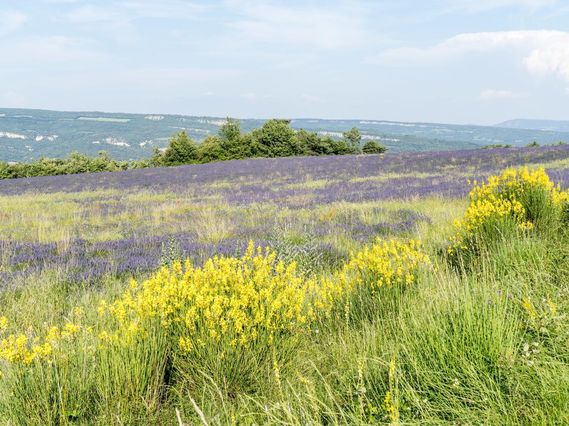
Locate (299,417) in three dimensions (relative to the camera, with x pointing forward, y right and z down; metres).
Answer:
(2.02, 0.08, 1.13)

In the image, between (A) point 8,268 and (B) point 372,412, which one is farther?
(A) point 8,268

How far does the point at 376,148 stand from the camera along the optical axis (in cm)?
6635

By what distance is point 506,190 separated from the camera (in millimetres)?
5849

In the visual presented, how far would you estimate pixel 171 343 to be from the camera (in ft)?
8.60

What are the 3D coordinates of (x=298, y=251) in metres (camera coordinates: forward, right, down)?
(5.34, 0.21, 0.56)

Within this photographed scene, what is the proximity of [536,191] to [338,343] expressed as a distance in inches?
167

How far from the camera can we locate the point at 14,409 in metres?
2.02

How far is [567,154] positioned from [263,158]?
85.2 feet

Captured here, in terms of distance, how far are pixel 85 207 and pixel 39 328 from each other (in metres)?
12.1

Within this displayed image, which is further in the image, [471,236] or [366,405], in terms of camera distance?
[471,236]

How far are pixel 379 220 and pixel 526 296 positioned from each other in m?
5.59

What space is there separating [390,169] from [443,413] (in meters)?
21.2

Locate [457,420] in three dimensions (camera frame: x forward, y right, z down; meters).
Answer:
(1.72, 0.81, 0.97)

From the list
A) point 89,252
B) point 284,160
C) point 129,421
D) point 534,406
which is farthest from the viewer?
point 284,160

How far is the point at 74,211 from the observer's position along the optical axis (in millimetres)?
12906

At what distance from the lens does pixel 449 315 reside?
2.41 m

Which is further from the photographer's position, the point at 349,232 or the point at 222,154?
the point at 222,154

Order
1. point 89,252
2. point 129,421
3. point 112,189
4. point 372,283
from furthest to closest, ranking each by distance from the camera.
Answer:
point 112,189 → point 89,252 → point 372,283 → point 129,421

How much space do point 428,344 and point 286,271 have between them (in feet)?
4.03

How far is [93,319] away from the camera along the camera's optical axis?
329cm

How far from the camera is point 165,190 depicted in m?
18.6

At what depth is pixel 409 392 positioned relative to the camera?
187cm
